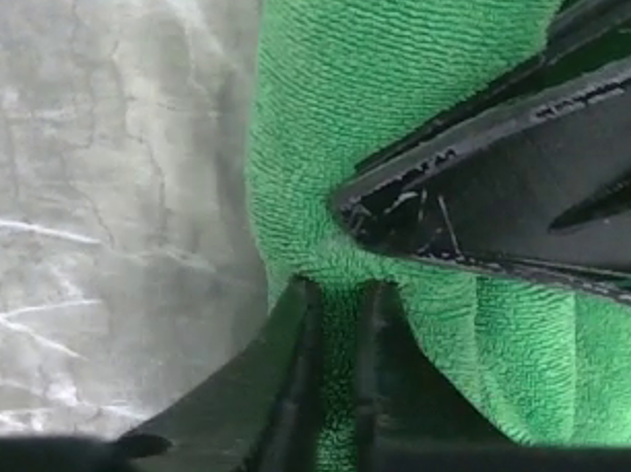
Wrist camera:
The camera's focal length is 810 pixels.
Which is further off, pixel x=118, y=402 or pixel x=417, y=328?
pixel x=118, y=402
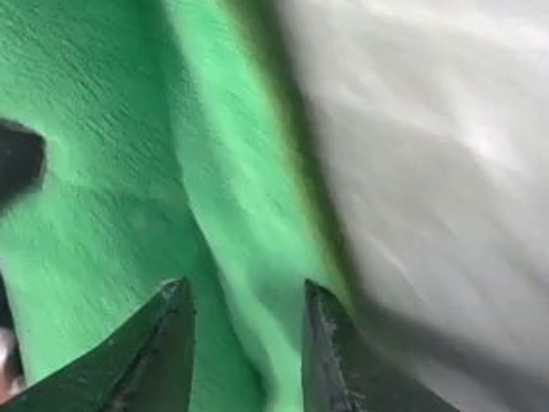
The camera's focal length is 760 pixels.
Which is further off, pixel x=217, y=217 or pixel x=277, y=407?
pixel x=277, y=407
